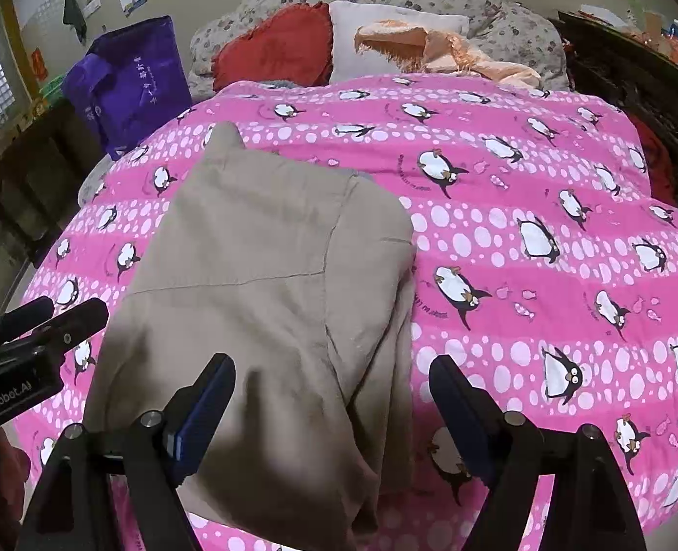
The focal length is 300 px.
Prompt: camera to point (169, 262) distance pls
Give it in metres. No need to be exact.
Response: 0.21 m

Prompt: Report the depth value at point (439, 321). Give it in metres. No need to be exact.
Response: 0.23 m

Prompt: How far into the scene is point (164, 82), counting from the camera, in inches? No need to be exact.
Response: 22 in

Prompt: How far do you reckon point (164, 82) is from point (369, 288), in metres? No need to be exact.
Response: 0.77 m

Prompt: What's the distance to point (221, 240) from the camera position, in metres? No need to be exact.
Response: 0.21 m

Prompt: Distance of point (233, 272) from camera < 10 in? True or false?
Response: true

